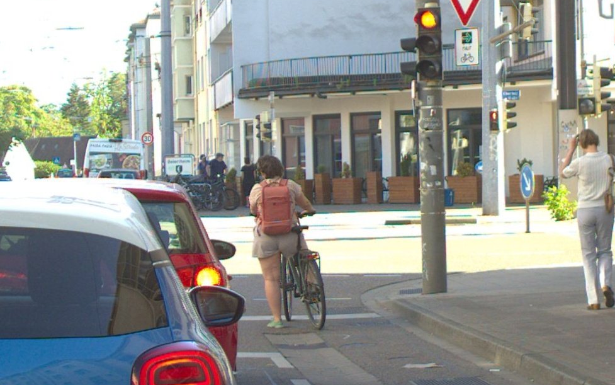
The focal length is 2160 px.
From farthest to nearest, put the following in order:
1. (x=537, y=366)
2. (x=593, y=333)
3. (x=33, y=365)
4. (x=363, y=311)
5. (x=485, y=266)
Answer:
(x=485, y=266) → (x=363, y=311) → (x=593, y=333) → (x=537, y=366) → (x=33, y=365)

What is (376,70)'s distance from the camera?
74.8m

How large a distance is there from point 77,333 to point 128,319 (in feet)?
0.70

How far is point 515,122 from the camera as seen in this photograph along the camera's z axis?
194 feet

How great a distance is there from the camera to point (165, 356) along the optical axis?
567 cm

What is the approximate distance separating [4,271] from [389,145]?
219 feet

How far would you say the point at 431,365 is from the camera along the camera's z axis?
56.1ft

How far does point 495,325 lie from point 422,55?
56.3 meters

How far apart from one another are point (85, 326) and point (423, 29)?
6965 centimetres

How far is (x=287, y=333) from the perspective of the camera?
2064cm

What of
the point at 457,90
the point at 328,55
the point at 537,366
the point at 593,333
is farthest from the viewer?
the point at 328,55

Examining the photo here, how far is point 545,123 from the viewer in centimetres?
6833

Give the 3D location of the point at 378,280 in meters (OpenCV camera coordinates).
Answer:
(0.91, 1.14, 28.02)

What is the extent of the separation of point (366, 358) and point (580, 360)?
298 centimetres

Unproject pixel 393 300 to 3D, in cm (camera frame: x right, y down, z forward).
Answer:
(98, 122, 2448)

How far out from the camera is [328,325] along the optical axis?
21.1 m

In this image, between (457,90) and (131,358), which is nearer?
(131,358)

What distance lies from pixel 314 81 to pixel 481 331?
51652 millimetres

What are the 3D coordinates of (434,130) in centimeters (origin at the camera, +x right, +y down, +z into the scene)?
(416, -203, 7080)

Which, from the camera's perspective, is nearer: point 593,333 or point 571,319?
point 593,333

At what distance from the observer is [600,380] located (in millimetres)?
14164

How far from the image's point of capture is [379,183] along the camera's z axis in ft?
224

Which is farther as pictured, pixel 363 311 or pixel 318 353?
pixel 363 311
